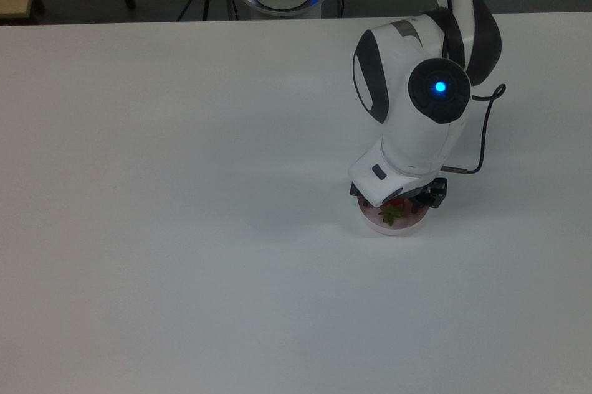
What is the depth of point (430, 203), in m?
0.863
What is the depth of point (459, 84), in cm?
59.2
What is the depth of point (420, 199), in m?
0.860
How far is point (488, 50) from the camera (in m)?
0.660
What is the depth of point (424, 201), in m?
0.873
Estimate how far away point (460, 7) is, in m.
0.662
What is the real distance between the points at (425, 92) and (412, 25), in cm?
11.5
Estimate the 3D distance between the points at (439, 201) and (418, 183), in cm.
14.4
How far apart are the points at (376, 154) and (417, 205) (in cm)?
18.5
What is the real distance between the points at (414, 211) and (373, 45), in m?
0.332
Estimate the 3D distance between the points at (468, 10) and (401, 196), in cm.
25.8
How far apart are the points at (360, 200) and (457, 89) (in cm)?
34.1
